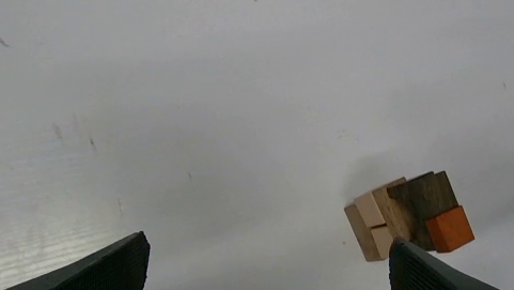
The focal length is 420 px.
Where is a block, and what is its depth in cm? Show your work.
Position in the image: (449, 228)
Edges: (431, 238), (468, 222)
Span in pixels = sqrt((468 - 431)^2 + (238 - 222)^2) = 40 px
True span ≈ 3.3 cm
Depth = focal length * true span / span in pixels = 420 * 3.3 / 40 = 34.6 cm
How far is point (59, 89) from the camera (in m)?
0.352
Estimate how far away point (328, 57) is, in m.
0.459
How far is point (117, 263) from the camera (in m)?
0.121
